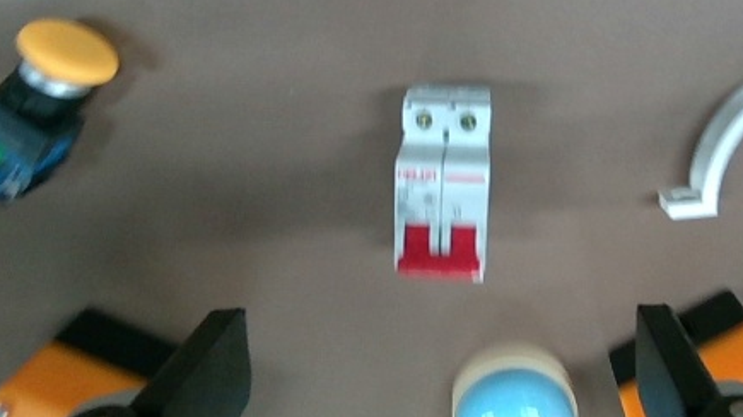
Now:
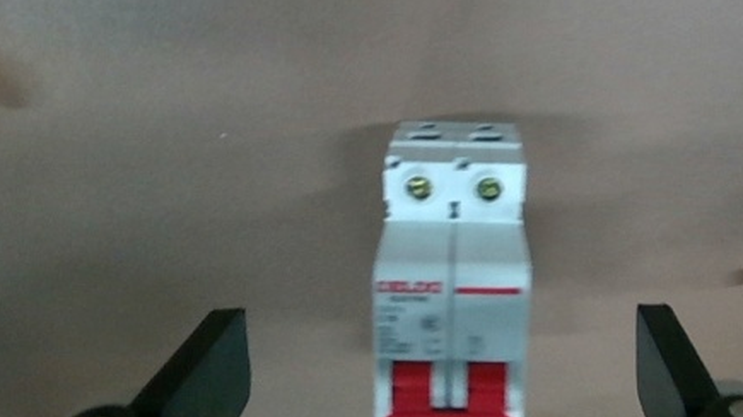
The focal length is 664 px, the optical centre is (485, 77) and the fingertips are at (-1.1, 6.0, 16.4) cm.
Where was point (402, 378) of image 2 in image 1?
[411, 235]
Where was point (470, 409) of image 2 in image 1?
[453, 255]
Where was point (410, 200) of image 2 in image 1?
[419, 129]
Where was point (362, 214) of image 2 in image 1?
[387, 149]
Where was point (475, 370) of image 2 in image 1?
[456, 231]
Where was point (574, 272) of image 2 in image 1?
[531, 194]
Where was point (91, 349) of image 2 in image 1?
[193, 244]
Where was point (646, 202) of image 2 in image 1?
[580, 144]
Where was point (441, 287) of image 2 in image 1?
[436, 176]
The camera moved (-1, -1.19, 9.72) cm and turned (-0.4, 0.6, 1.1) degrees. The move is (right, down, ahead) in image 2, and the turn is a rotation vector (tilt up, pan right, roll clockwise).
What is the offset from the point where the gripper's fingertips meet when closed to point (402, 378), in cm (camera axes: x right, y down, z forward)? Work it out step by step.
In image 1: (411, 235)
Lens distortion: small
Without the rotation = (411, 235) rotated by (0.4, -0.6, -1.1) degrees = (407, 232)
Parallax in y = 232 - 378 = -146 px
Pixels from centre = 232 - 77 = 155 px
Depth = (focal length · move down - pixels from centre · move ahead) / parallax = (664 · (-1.19) - 155 · 9.72) / (-146) = (-790.16 - 1506.6) / (-146) = -2296.76 / (-146) = 15.7 cm
Right of the camera = (x - centre x) · depth / focal length = (402 - 485) · 15.7 / 664 = -2.0 cm
Down from the camera = (y - centre y) · depth / focal length = (378 - 77) · 15.7 / 664 = 7.1 cm
Offset = (right, down, depth) - fingertips = (-2.0, 7.1, 15.7) - (-1.1, 6.0, 16.4) = (-0.9, 1.1, -0.7) cm
Between the fingers? maybe
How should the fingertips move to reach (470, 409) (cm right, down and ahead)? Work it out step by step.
In image 1: (453, 255)
Lens distortion: small
Without the rotation = (453, 255) rotated by (0.4, -0.6, -1.1) degrees = (449, 251)
Parallax in y = 251 - 409 = -158 px
Pixels from centre = 251 - 77 = 174 px
Depth = (focal length · move down - pixels from centre · move ahead) / parallax = (664 · (-1.19) - 174 · 9.72) / (-158) = (-790.16 - 1691.28) / (-158) = -2481.44 / (-158) = 15.7 cm
Right of the camera = (x - centre x) · depth / focal length = (470 - 485) · 15.7 / 664 = -0.4 cm
Down from the camera = (y - centre y) · depth / focal length = (409 - 77) · 15.7 / 664 = 7.8 cm
Offset = (right, down, depth) - fingertips = (-0.4, 7.8, 15.7) - (-1.1, 6.0, 16.4) = (0.7, 1.8, -0.7) cm
Between the fingers? no
